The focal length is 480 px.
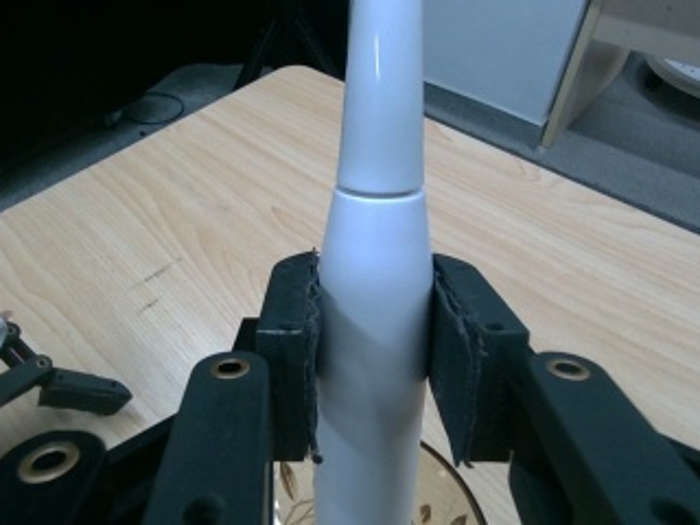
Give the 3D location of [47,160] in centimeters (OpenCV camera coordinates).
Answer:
(-90.1, -30.3, 136.7)

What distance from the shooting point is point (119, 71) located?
137.8cm

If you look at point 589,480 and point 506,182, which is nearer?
point 589,480

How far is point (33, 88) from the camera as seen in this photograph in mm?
1217

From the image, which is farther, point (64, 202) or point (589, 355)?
point (64, 202)

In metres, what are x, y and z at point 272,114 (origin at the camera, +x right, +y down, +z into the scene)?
(-0.075, -0.142, 0.455)

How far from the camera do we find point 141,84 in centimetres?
146.0

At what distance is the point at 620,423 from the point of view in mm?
59

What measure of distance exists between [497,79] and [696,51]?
457 mm

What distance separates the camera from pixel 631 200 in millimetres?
1254

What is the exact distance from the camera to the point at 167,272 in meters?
0.324

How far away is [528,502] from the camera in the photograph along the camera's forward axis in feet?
0.225

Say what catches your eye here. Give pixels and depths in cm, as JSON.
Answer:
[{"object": "white electric toothbrush", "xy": [381, 132], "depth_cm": 8.0}]

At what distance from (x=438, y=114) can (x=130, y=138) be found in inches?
37.78

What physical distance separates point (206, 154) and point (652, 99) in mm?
1648

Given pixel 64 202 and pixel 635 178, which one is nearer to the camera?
pixel 64 202

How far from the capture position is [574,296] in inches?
12.41

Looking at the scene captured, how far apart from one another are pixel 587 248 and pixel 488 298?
0.296m
